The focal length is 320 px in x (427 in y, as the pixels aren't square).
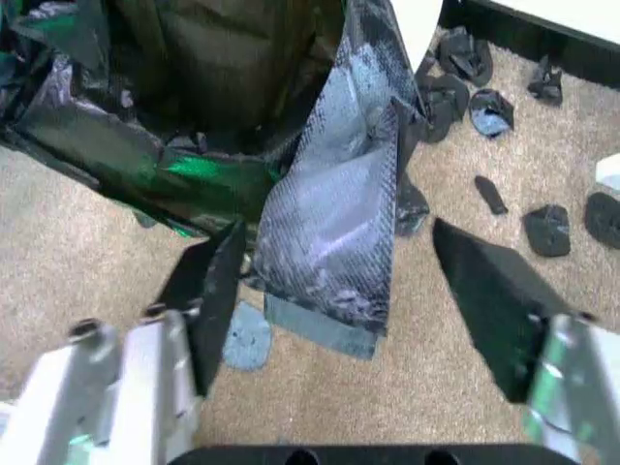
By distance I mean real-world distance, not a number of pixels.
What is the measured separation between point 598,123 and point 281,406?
0.555 m

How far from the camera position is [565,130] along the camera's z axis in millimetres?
469

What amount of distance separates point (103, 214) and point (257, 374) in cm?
27.8

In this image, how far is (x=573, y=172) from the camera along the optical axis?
452 mm

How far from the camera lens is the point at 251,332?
0.397 meters

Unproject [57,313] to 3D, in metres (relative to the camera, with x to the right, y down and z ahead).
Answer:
(-0.324, 0.077, 0.411)

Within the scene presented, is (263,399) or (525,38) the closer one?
(263,399)

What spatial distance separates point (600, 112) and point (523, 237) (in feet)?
0.684

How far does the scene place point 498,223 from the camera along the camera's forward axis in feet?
1.436

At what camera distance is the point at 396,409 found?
373mm

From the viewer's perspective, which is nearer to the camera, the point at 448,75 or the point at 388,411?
the point at 388,411

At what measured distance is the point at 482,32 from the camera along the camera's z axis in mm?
503

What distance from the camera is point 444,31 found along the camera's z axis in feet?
1.702

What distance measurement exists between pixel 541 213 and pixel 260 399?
0.426m

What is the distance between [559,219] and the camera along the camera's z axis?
1.424 ft

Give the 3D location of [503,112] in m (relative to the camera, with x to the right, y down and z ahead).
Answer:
(0.302, -0.140, 0.476)

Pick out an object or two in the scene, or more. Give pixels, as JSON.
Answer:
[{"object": "bag", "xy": [328, 219]}]
